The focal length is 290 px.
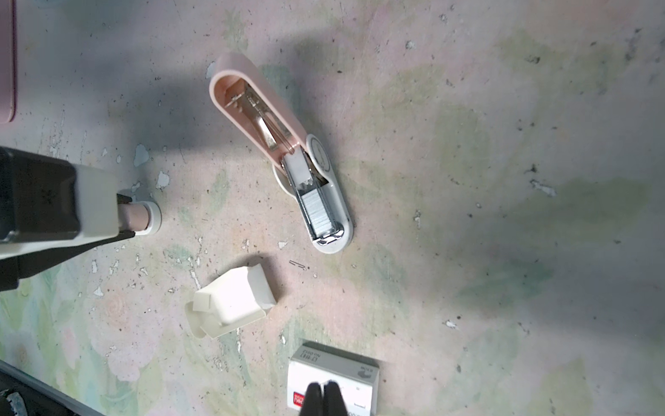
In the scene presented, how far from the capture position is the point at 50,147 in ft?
1.023

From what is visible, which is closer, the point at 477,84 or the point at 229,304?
the point at 477,84

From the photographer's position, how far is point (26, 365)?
1.102 ft

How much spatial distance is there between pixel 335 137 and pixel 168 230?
164 mm

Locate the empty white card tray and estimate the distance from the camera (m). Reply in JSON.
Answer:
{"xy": [233, 302], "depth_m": 0.208}

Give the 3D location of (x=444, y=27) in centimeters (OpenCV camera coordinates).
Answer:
(5.9, -8.9, 16.5)

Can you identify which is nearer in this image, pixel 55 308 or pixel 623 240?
pixel 623 240

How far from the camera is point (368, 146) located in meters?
0.178

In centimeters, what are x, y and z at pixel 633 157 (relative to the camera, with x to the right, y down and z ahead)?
(13.1, -2.0, 13.4)

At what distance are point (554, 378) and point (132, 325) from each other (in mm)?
324

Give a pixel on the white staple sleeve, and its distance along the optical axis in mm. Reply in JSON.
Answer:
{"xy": [350, 374], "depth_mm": 163}

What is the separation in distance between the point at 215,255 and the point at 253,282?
5.5cm

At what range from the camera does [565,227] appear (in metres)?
0.141

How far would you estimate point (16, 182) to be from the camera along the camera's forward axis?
0.095 metres

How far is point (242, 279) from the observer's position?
199 mm

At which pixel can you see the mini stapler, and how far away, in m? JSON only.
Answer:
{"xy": [292, 160], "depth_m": 0.174}

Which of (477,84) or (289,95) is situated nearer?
(477,84)

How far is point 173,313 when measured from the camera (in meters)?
0.238

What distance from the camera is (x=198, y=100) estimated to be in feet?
0.755
